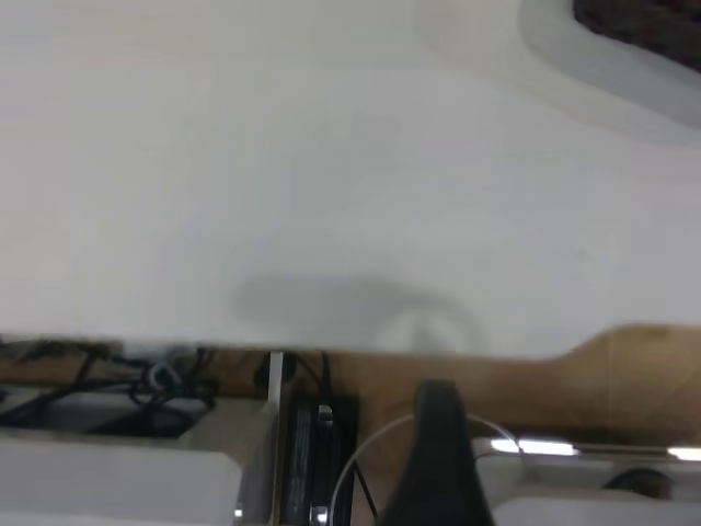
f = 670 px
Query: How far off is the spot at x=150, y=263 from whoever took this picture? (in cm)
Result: 42.2 centimetres
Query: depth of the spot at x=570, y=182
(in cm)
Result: 42.2 centimetres
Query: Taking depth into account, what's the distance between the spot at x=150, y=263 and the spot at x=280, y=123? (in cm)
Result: 12.1 centimetres
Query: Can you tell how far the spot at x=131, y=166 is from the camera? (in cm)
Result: 42.5 centimetres
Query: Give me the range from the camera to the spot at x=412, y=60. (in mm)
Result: 426 millimetres
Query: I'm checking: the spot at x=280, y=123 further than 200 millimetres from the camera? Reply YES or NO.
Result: YES
